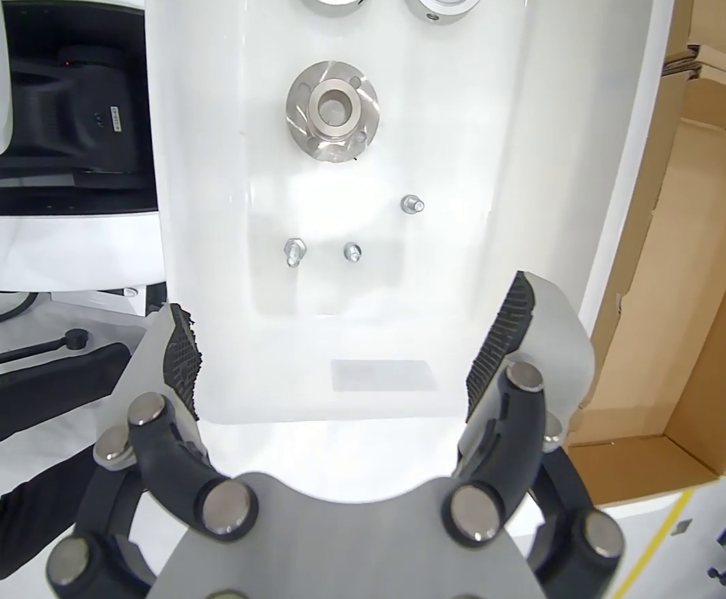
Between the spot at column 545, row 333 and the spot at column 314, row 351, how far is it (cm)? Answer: around 19.0 cm
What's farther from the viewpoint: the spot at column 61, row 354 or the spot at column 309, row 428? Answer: the spot at column 61, row 354
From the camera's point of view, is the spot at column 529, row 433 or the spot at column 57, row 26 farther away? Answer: the spot at column 57, row 26
